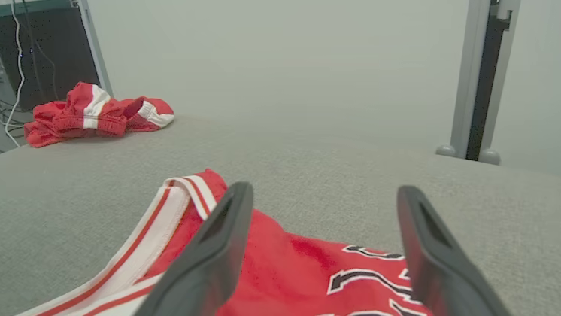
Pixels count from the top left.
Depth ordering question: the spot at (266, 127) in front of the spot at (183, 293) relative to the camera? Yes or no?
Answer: no
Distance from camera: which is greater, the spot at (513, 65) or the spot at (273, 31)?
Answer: the spot at (273, 31)
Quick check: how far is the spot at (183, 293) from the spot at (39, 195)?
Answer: 16.2in
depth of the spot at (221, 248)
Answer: 3.4in
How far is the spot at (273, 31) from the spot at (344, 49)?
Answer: 6.8in
